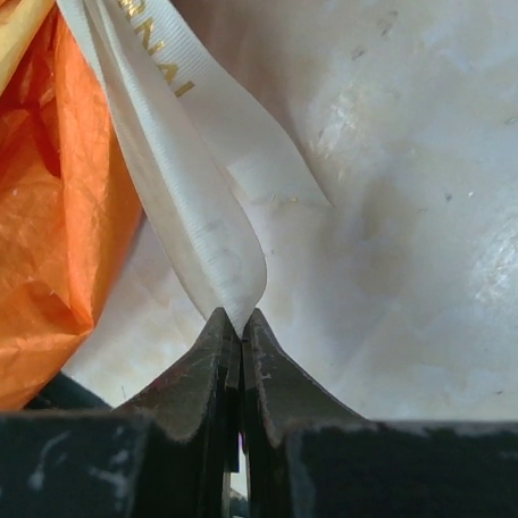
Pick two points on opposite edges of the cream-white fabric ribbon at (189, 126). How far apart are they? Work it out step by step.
Real span: about 4.2 cm
Edge pixels: (127, 163), (248, 92)
Span in the image = sqrt((248 - 127)^2 + (163 - 92)^2) = 140 px
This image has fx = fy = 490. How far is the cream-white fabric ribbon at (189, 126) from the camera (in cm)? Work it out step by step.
Depth = focal length * real span / span in the image = 490 * 4.2 / 140 = 14.7 cm
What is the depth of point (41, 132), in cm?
17.0
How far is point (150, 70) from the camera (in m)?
0.134
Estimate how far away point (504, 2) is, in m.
0.142
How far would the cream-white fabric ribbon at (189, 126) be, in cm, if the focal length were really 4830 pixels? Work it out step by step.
Depth = focal length * real span / span in the image = 4830 * 4.2 / 140 = 144.9 cm
